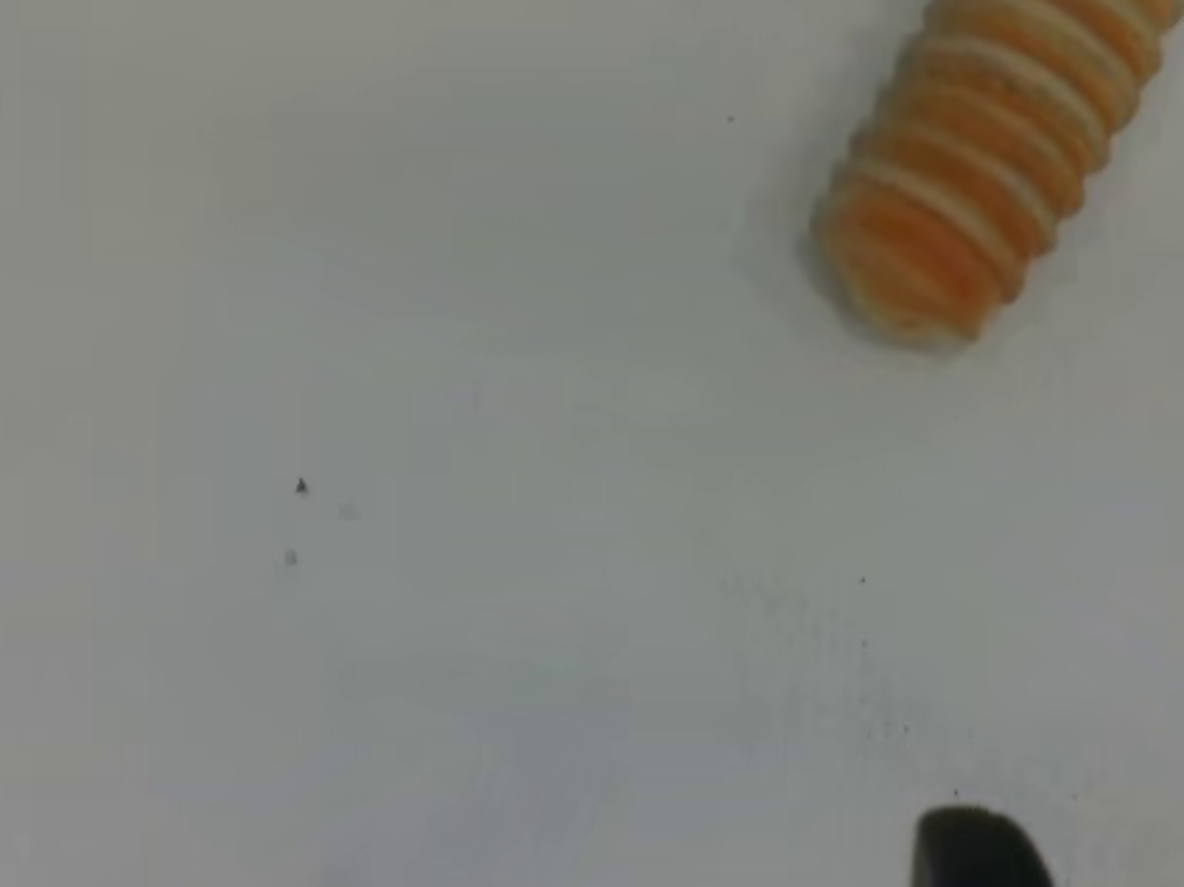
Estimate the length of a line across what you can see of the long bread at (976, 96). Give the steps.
True size ≈ 6.5 cm
Opposite edges: (901, 52), (1101, 169)
Size in pixels = √((1101 − 901)² + (169 − 52)²) = 232 px
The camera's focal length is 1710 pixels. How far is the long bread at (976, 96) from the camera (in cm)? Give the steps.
Distance = focal length × true size / size in pixels = 1710 × 6.5 / 232 = 47.9 cm
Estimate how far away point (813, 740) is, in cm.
46.1
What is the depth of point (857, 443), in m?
0.484
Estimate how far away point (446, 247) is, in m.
0.490
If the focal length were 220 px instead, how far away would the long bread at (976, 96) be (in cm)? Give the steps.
Distance = focal length × true size / size in pixels = 220 × 6.5 / 232 = 6.2 cm
